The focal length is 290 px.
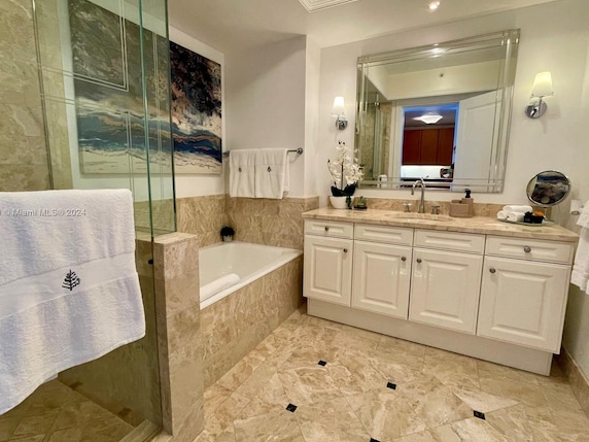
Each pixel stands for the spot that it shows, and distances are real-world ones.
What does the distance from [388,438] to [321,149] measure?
7.12 ft

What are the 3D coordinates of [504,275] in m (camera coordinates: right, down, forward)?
(1.23, 0.32, 1.74)

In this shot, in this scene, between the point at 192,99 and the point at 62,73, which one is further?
the point at 192,99

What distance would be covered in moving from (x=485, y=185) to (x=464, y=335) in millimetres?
1093

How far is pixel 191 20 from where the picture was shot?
6.92 ft

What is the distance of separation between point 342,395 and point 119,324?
1227mm

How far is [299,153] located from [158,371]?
1.94 m

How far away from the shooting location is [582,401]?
1.58m

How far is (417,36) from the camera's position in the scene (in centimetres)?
229

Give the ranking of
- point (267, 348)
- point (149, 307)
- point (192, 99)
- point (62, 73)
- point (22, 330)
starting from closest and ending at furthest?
point (22, 330), point (149, 307), point (62, 73), point (267, 348), point (192, 99)

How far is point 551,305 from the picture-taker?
5.44ft

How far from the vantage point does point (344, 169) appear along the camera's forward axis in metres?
2.54

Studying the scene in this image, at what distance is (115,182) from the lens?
44.1 inches

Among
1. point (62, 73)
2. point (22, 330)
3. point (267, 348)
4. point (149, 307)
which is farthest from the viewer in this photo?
point (267, 348)

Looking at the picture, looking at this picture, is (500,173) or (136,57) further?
(500,173)

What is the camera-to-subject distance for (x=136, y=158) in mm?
1167

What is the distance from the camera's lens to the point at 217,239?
287 cm

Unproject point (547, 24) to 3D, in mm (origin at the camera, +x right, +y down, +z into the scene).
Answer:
(1695, -1325, 1951)

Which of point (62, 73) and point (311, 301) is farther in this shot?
point (311, 301)

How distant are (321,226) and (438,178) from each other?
3.34ft

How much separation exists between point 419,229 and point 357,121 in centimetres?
116

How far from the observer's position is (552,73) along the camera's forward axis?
1.97 m

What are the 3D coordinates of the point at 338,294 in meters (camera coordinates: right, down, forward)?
(0.33, 0.56, 2.22)
